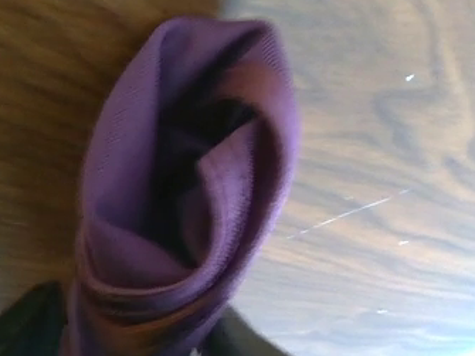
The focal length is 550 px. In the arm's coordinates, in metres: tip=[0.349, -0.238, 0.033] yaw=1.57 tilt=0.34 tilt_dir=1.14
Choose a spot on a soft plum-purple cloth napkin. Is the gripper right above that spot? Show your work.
Soft plum-purple cloth napkin: pixel (192, 153)
Going straight down, the gripper lands at: (127, 295)
Gap right in the image ≈ 0.015 m
Gap up in the image ≈ 0.055 m
Image right, in the arm's axes = (cos(yaw), sin(yaw)) = (cos(1.57), sin(1.57)) = (0.001, 1.000)
Image up, in the arm's axes = (-sin(yaw), cos(yaw)) = (-1.000, 0.001)
Move = gap right * image right + gap up * image up = 0.015 * (0.001, 1.000) + 0.055 * (-1.000, 0.001) = (-0.055, 0.015) m
Target = tip + move = (0.349, -0.238) + (-0.055, 0.015) = (0.294, -0.223) m
Distance to move = sqrt((-0.055)^2 + 0.015^2) = 0.057 m
Lined up (within 0.02 m)? 0.057 >= 0.02, so no
